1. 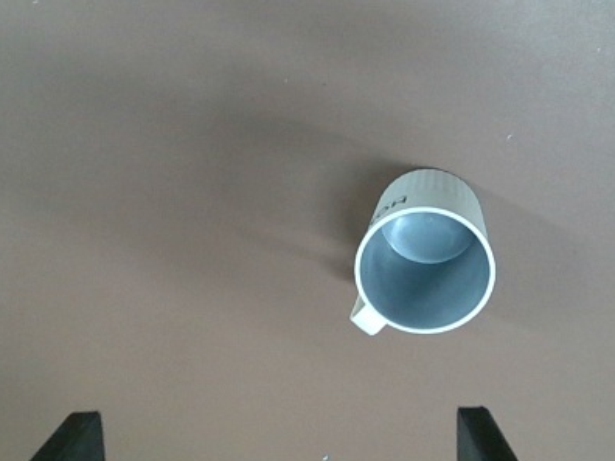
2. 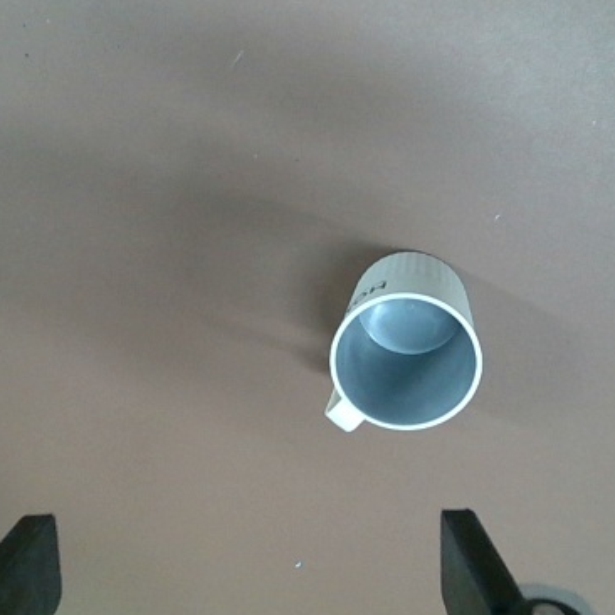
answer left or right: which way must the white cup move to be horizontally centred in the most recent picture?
left

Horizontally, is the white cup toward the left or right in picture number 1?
right

